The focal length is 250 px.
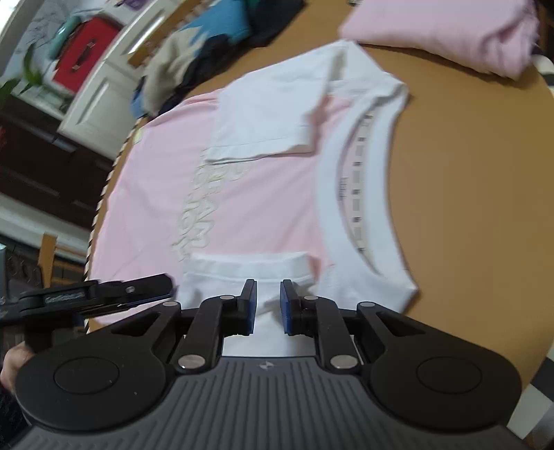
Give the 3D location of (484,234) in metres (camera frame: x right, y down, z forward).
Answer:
(0.125, 0.005, 0.109)

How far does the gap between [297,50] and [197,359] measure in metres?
0.35

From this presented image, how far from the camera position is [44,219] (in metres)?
1.59

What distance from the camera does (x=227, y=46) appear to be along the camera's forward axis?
349 millimetres

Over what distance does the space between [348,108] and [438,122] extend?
0.247 ft

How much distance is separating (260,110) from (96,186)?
2054mm

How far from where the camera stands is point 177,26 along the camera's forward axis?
2.778 ft

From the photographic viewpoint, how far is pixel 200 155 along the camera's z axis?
12.08 inches

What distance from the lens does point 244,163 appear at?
24.6 centimetres

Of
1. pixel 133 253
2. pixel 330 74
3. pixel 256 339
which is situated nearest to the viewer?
pixel 256 339

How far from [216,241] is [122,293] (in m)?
0.10

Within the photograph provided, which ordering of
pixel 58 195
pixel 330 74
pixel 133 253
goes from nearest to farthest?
1. pixel 330 74
2. pixel 133 253
3. pixel 58 195

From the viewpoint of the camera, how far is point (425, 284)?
0.12 meters

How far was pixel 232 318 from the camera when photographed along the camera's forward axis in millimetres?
95

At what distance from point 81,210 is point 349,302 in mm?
2365

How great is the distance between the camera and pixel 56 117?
3.477ft

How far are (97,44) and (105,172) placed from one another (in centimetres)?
113.4

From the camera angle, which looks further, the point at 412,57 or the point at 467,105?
the point at 412,57

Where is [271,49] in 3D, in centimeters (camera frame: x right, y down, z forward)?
(0.8, -25.9, 31.7)

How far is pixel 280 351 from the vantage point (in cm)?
15.5

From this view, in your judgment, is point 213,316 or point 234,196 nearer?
point 213,316

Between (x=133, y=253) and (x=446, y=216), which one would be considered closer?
(x=446, y=216)

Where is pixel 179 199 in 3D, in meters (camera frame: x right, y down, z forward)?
(-0.104, -0.032, 0.299)
